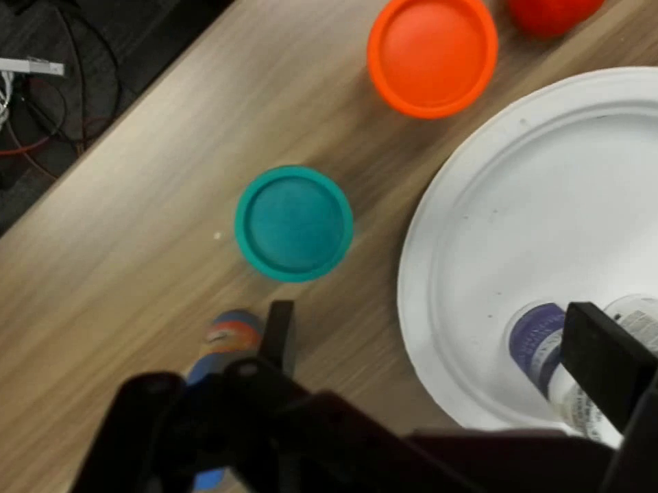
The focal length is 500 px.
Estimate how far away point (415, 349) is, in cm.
27.4
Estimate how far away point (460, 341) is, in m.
0.288
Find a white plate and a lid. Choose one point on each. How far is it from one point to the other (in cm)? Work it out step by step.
White plate: at (597, 200), depth: about 27.3 cm
Lid: at (432, 45), depth: about 19.9 cm
Offset in the image plane: about 11.7 cm
Depth offset = 27.3 - 19.9 = 7.4 cm
Distance = sqrt(offset in the image plane^2 + depth offset^2) = sqrt(11.7^2 + 7.4^2) = 13.8 cm
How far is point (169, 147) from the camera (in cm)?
25.6
